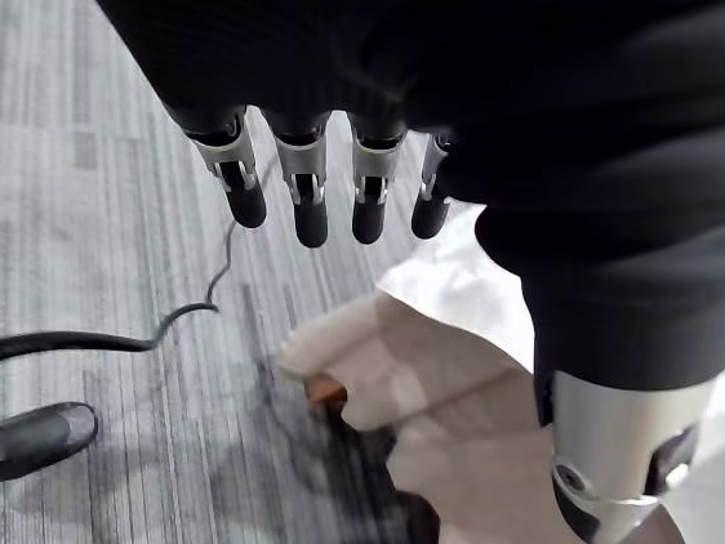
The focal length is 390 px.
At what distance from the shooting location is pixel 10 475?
0.47 m

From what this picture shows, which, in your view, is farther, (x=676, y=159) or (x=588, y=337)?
(x=588, y=337)

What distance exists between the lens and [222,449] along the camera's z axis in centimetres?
55.7

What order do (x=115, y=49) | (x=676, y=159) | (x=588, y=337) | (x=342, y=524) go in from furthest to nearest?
1. (x=115, y=49)
2. (x=342, y=524)
3. (x=588, y=337)
4. (x=676, y=159)

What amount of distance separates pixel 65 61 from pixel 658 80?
36.04 inches

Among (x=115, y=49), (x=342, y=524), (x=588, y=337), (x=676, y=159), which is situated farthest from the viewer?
(x=115, y=49)

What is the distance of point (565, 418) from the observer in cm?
8.0

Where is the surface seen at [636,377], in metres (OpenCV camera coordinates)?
(0.049, 0.019, 0.066)

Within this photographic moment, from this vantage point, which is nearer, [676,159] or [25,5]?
[676,159]

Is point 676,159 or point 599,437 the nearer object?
point 676,159

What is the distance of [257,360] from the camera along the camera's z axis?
0.62 m

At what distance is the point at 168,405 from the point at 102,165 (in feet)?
1.30

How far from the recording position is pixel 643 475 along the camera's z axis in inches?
2.96

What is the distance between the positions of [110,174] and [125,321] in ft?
0.81

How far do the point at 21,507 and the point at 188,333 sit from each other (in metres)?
0.26

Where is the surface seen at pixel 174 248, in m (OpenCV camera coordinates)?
(-0.300, -0.037, 0.652)

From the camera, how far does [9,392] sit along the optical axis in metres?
0.50

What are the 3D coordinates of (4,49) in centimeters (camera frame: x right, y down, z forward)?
(-57.5, -35.8, 67.5)

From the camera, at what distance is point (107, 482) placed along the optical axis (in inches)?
19.69

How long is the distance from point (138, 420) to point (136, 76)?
1.966ft

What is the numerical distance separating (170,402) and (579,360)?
60.3 centimetres

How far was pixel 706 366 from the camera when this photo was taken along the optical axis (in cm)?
6.2

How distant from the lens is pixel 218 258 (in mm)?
672
